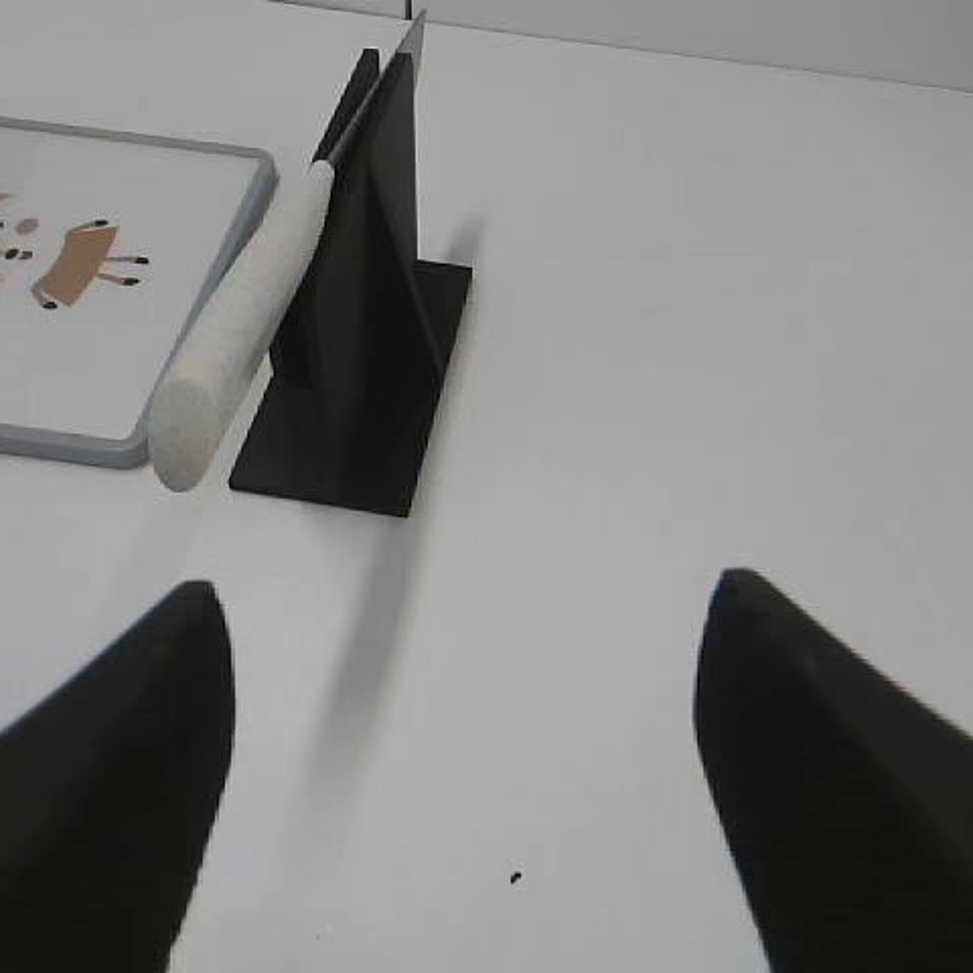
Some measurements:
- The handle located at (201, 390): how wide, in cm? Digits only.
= 2.0
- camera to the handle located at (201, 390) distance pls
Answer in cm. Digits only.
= 26.3
